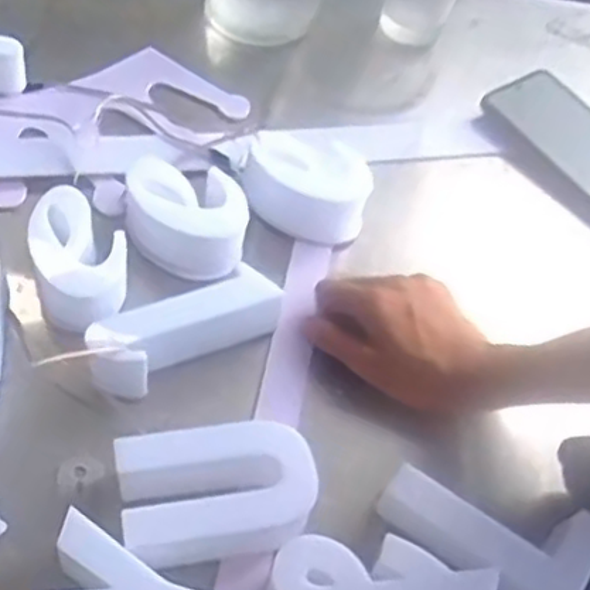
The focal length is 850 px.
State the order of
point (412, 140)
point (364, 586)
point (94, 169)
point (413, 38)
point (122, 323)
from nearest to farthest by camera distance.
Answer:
point (364, 586) → point (122, 323) → point (94, 169) → point (412, 140) → point (413, 38)

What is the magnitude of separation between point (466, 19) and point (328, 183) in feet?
1.021

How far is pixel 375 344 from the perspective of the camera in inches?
21.72

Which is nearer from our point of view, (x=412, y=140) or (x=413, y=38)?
(x=412, y=140)

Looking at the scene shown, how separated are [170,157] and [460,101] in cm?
26.1

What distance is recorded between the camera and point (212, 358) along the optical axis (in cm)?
57.0

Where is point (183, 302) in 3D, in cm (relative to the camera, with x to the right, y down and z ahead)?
(-7.3, 0.4, 54.5)

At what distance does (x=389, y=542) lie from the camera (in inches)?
18.61

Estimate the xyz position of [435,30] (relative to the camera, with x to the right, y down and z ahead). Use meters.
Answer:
(0.130, -0.251, 0.823)

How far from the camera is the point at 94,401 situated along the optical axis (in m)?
0.533

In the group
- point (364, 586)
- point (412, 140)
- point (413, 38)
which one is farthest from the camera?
point (413, 38)

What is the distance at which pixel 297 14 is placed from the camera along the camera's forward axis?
2.524 feet

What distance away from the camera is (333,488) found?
54.0cm

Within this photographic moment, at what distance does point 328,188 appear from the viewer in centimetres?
61.9

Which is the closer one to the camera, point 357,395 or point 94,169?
point 357,395

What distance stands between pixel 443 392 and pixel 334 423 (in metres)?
0.071

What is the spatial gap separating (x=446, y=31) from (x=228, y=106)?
0.787 feet

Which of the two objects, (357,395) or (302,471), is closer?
(302,471)

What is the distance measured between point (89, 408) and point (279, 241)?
202mm

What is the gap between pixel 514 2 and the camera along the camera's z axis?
2.892 ft

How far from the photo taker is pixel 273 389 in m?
0.591

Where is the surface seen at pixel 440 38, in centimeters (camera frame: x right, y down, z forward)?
(13.4, -24.1, 81.5)

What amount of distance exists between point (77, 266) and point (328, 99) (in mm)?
317
